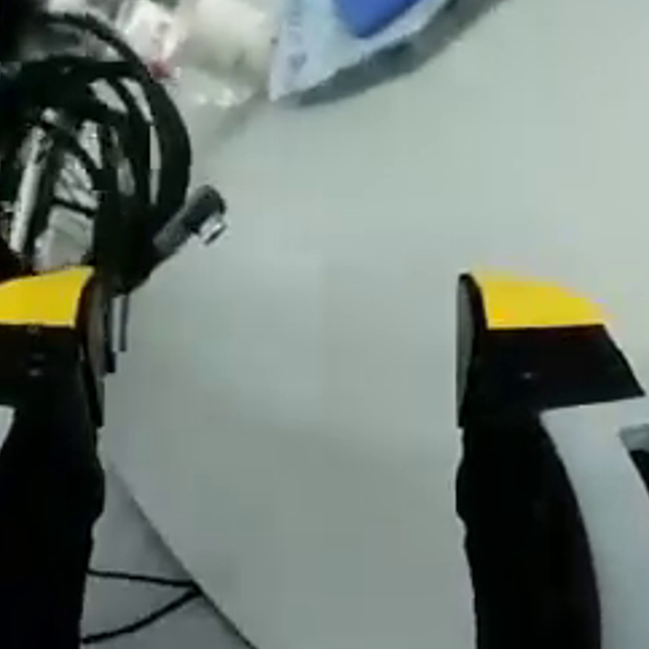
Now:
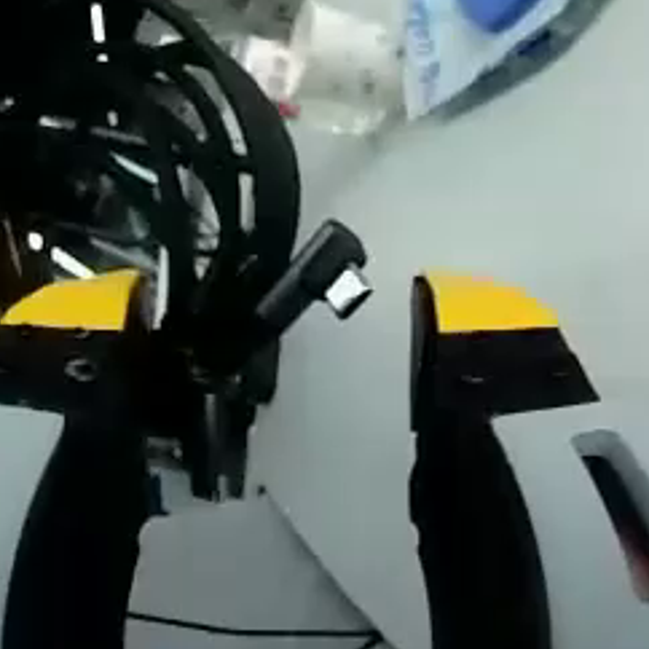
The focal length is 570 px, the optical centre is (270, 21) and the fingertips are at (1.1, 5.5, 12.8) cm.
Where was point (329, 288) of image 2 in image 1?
[181, 245]
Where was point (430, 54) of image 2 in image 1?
[300, 45]
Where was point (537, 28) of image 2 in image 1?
[396, 40]
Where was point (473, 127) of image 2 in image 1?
[327, 116]
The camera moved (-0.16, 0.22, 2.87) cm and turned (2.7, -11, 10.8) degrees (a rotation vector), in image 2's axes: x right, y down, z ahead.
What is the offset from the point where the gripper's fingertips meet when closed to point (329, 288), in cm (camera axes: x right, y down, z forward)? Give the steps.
In image 1: (181, 245)
Lens distortion: too large to triangulate
Estimated depth ≈ 11.7 cm
Right of the camera ≈ 1.3 cm
Down from the camera ≈ 6.0 cm
Offset = (right, down, depth) - fingertips = (1.3, 6.0, 11.7) - (1.1, 5.5, 12.8) = (0.2, 0.5, -1.1) cm
Between the fingers? yes
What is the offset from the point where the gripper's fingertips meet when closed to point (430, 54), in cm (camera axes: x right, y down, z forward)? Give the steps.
In image 1: (300, 45)
Lens distortion: too large to triangulate
Estimated depth ≈ 33.3 cm
Right of the camera ≈ 9.6 cm
Down from the camera ≈ 2.0 cm
Offset = (right, down, depth) - fingertips = (9.6, 2.0, 33.3) - (1.1, 5.5, 12.8) = (8.5, -3.5, 20.5) cm
Between the fingers? no
